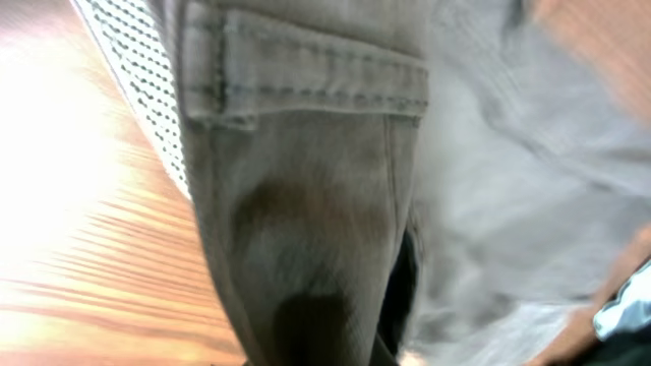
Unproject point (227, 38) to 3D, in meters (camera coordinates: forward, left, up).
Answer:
(0.145, 0.044, 0.064)

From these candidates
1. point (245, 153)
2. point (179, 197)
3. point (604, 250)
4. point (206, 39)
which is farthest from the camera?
point (604, 250)

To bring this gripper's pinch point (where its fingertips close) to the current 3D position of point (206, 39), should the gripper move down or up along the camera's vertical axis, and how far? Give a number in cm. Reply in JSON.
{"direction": "up", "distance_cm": 9.7}

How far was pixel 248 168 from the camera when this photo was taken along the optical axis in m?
0.168

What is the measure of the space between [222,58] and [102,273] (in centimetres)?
16.6

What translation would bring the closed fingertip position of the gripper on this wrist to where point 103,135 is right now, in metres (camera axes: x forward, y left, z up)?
(0.077, 0.116, 0.059)

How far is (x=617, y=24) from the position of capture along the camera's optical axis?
0.227 meters

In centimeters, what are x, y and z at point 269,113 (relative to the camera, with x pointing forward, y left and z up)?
(16.6, 2.9, 3.5)

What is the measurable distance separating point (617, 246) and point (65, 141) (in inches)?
21.03

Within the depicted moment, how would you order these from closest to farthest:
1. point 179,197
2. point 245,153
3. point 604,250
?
point 245,153, point 179,197, point 604,250

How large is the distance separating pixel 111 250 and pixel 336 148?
0.156 meters

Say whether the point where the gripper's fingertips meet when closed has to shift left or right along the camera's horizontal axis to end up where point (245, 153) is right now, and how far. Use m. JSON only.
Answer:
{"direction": "left", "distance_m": 0.040}

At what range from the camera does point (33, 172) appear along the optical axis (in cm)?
17.2

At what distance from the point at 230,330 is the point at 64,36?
0.756 ft

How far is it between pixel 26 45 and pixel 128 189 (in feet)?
0.266

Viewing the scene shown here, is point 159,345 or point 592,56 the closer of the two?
point 592,56

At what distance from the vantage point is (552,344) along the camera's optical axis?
47.0 centimetres

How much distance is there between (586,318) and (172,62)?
589mm

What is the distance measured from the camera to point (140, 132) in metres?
0.177

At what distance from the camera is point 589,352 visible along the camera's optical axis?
1.705 feet

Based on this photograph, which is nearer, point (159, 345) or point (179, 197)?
point (179, 197)

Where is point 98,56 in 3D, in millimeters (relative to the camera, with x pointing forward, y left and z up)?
(155, 108, 61)

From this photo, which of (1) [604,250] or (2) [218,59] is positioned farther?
(1) [604,250]

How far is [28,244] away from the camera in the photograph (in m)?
0.190

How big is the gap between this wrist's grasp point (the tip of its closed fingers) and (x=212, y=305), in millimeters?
190

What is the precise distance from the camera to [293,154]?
175mm

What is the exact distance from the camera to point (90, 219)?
19.3 centimetres
